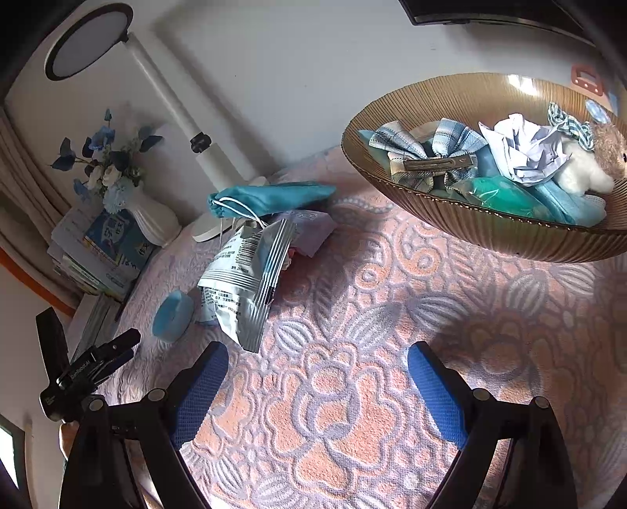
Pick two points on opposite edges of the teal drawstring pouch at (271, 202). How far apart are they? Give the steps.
Actual span ≈ 2.9 cm
Opposite edges: (270, 184), (272, 215)
Apparent span = √((272 − 270)² + (215 − 184)²) = 31 px
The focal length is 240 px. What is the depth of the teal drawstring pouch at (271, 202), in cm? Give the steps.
Distance from the camera = focal length × actual span / apparent span = 240 × 2.9 / 31 = 22.5 cm
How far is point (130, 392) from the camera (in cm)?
23.2
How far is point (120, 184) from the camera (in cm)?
36.6
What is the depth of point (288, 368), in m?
0.154
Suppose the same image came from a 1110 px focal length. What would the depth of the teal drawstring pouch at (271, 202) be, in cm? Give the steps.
Distance from the camera = focal length × actual span / apparent span = 1110 × 2.9 / 31 = 103.8 cm
